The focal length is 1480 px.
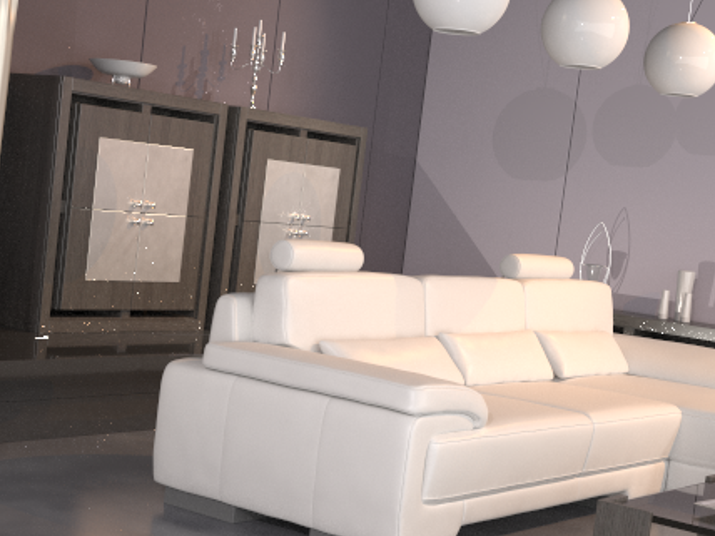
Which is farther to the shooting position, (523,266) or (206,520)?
(523,266)

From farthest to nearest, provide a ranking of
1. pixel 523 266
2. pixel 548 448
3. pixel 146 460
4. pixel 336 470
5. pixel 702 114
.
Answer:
pixel 702 114 > pixel 523 266 > pixel 146 460 > pixel 548 448 > pixel 336 470

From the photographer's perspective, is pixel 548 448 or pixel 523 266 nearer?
pixel 548 448

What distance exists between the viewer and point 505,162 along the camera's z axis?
8711 mm

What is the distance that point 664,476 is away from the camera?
552 centimetres

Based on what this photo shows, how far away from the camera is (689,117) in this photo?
26.6ft

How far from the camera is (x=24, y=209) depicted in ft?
20.3

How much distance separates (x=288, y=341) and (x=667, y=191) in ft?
13.3

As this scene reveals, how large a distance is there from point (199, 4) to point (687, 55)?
2472 mm

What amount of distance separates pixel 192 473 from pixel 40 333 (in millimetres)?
1890

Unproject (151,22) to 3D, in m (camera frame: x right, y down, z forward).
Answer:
(-0.98, -1.17, 7.02)

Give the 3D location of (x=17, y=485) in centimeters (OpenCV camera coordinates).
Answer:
(-107, 68, 456)

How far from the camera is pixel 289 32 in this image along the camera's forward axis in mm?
7902

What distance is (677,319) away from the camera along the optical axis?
789 centimetres

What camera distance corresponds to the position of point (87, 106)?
618cm

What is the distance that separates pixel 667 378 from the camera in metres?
6.21

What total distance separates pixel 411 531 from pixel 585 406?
116 centimetres

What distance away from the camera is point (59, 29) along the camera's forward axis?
654cm

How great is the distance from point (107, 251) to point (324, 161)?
160 cm

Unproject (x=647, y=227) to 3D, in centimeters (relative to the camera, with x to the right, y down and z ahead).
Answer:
(156, -21, 821)

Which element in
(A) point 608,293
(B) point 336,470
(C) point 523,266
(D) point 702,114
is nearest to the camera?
(B) point 336,470

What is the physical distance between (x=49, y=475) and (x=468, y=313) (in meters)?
1.67

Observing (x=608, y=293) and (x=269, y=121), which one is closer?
(x=608, y=293)
